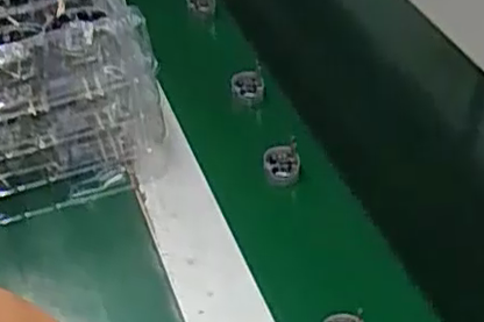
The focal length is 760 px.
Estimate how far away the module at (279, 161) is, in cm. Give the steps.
Edges: (282, 144), (282, 186)
Actual size ≈ 3.0 cm
Size in pixels = 186 - 144 = 42 px
Depth = focal length · actual size / size in pixels = 760 · 3.0 / 42 = 54.3 cm
